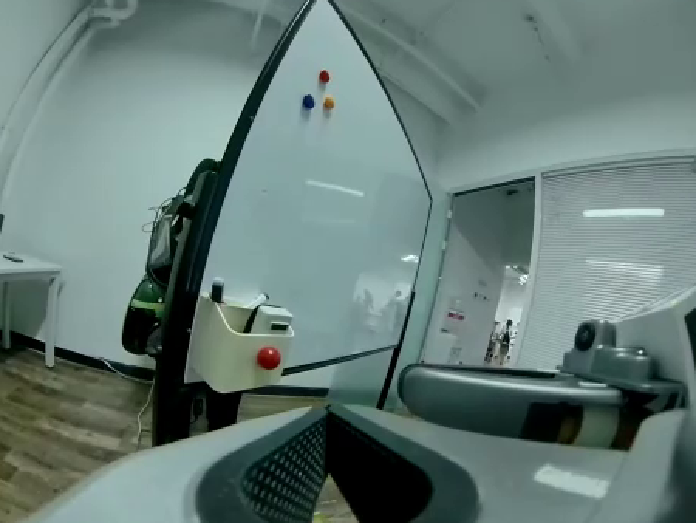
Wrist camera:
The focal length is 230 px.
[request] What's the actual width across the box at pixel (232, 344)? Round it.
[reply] Probably around 14 cm.
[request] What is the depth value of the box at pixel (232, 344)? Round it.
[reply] About 26 cm.
